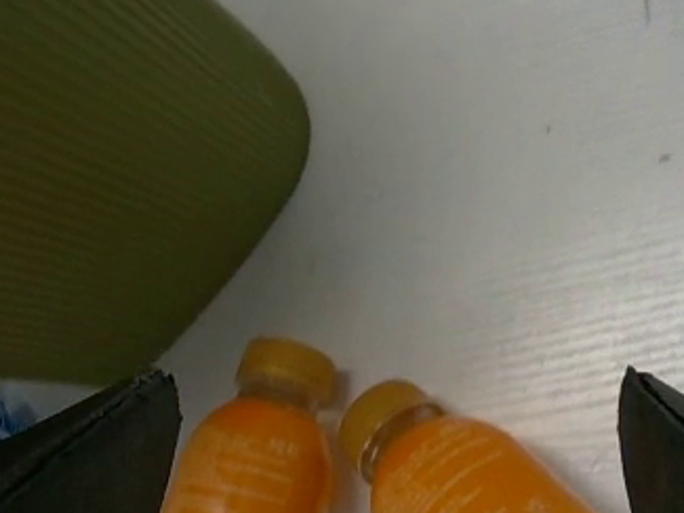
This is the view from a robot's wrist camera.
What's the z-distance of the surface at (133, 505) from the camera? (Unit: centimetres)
about 12.9 cm

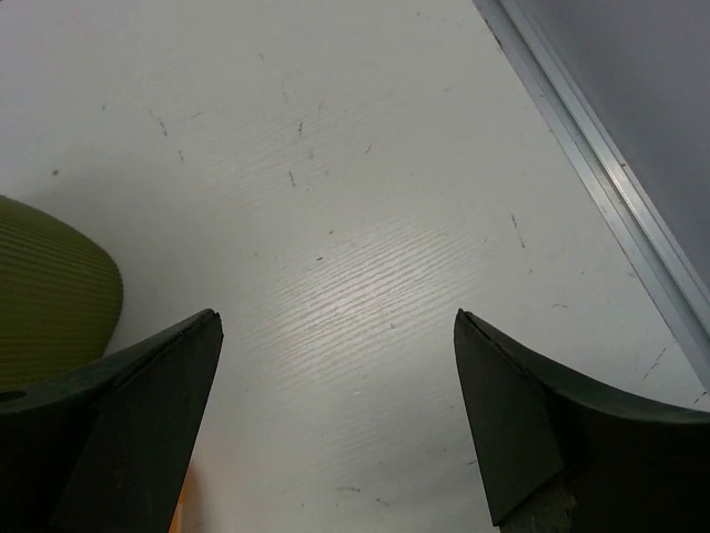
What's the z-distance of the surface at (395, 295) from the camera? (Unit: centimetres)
about 30.9 cm

